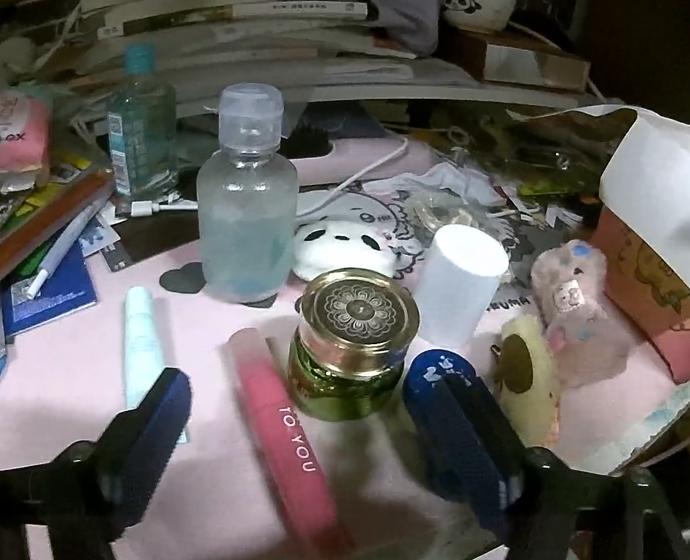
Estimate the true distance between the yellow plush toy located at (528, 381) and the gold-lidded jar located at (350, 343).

8.8cm

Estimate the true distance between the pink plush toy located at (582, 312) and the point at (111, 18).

45.3cm

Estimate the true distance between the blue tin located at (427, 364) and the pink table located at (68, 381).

16.0cm

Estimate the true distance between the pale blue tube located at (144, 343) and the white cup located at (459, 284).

14.4cm

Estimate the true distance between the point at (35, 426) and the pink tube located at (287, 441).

11.2cm

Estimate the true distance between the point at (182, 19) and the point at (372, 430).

36.0cm

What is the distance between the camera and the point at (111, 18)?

25.9cm

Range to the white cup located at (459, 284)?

17.4cm

